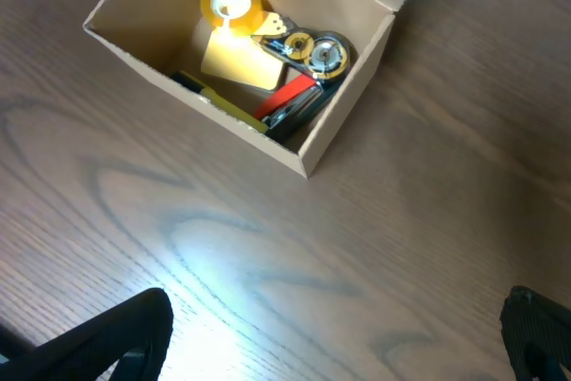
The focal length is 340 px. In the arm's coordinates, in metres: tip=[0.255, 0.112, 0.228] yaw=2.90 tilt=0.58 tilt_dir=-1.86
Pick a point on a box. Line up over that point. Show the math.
Box: pixel (149, 30)
Going straight down, the gripper lands at: (326, 263)
Gap right in the picture ≈ -0.157 m
Gap up in the picture ≈ 0.201 m
Picture right, in the arm's axes = (cos(yaw), sin(yaw)) = (cos(2.90), sin(2.90)) = (-0.971, 0.239)
Picture up, in the arm's axes = (-sin(yaw), cos(yaw)) = (-0.239, -0.971)
Move = gap right · picture right + gap up · picture up = -0.157 · (-0.971, 0.239) + 0.201 · (-0.239, -0.971) = (0.104, -0.233) m
Target = tip + move = (0.255, 0.112) + (0.104, -0.233) = (0.359, -0.121) m
Distance to move = √(0.104² + (-0.233)²) = 0.255 m
Lined up already (within 0.02 m)? 0.255 ≥ 0.02, so no
